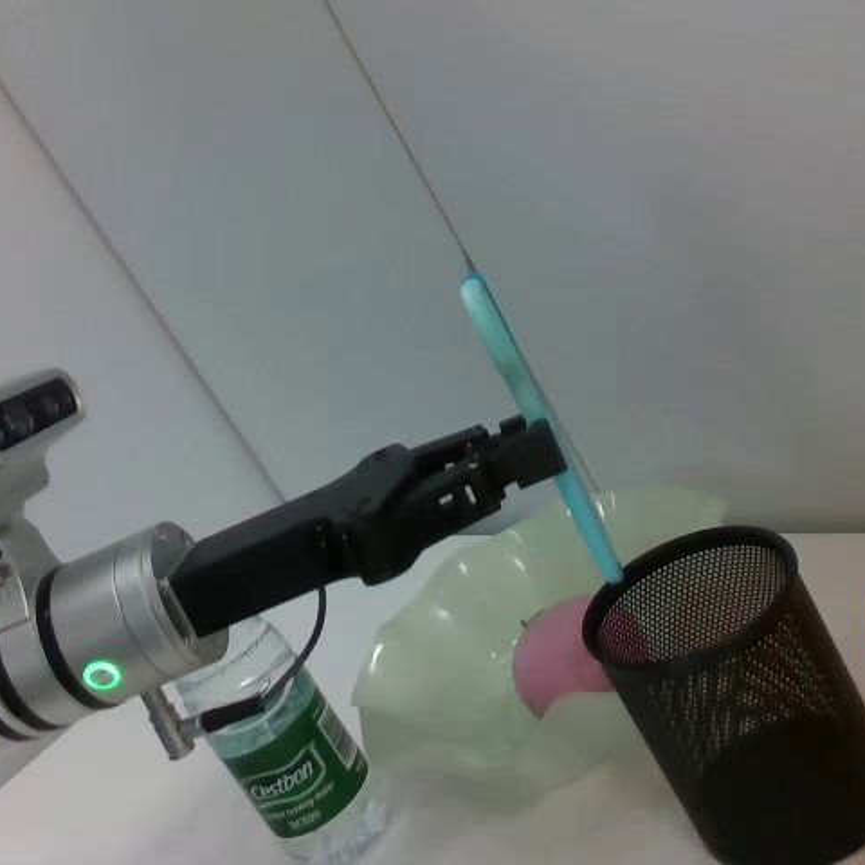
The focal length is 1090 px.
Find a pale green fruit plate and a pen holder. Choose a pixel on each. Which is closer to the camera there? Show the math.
Pale green fruit plate: pixel (442, 629), depth ~ 62.7 cm
Pen holder: pixel (737, 705), depth ~ 37.4 cm
Compare the depths: 37.4 < 62.7
Closer to the camera: pen holder
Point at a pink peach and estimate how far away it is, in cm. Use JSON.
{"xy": [550, 660], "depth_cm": 51.9}
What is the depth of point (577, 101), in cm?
54.8
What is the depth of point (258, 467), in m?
1.041
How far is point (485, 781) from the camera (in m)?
0.528
